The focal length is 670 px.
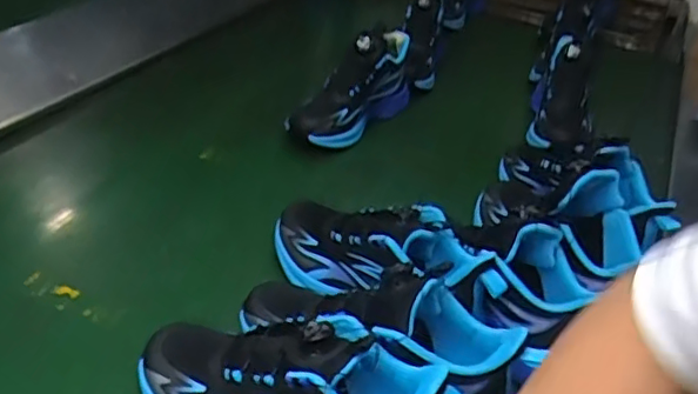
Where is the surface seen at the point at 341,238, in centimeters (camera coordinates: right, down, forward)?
(-0.7, 4.0, 65.2)

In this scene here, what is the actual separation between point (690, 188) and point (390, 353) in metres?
0.742

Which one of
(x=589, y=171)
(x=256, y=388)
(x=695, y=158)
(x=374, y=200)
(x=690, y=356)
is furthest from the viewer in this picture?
(x=374, y=200)

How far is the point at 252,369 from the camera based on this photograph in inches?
19.33

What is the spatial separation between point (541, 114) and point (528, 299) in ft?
1.747

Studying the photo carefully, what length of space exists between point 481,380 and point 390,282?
100 mm

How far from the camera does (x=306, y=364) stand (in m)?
0.472

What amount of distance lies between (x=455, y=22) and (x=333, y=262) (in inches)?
44.88

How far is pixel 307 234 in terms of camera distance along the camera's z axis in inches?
27.17

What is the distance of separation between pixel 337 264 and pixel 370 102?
40.7cm

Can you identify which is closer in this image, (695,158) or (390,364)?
(390,364)

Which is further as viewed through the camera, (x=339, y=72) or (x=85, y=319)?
(x=339, y=72)

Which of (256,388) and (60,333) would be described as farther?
(60,333)

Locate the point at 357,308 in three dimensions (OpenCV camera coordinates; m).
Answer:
(0.007, 0.090, 0.541)

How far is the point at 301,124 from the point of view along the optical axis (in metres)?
0.914

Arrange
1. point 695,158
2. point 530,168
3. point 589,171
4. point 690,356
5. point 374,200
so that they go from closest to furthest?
point 690,356, point 589,171, point 530,168, point 695,158, point 374,200

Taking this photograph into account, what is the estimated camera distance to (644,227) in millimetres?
717

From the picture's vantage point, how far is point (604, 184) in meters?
0.675

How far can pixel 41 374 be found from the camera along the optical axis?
0.568 meters

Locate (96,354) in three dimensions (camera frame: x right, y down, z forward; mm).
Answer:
(-221, 138, 587)

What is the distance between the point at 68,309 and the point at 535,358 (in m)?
0.430

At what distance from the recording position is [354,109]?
0.965 meters

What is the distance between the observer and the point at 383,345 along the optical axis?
1.641ft
